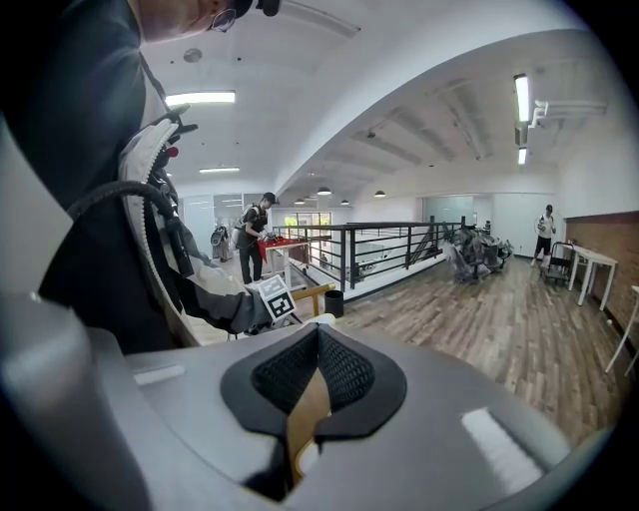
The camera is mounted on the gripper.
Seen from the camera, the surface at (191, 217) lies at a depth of 4.351 meters.
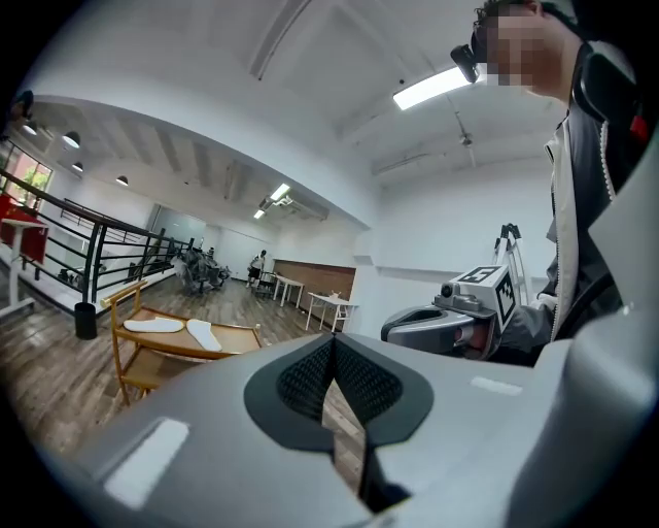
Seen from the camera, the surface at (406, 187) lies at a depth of 2.508 meters.
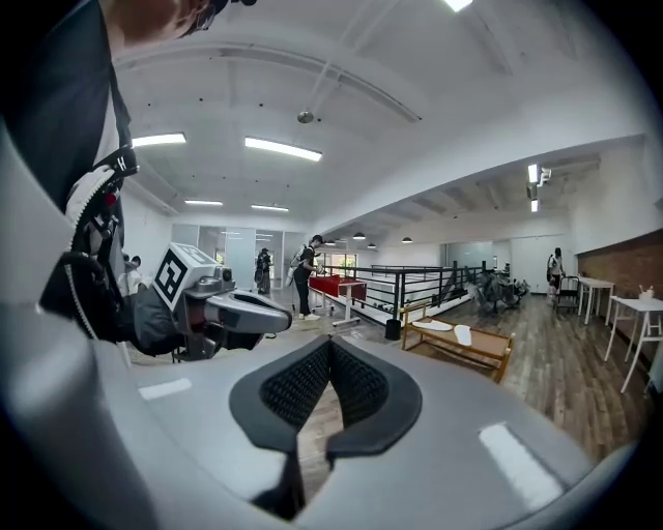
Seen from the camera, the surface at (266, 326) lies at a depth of 0.170 meters.
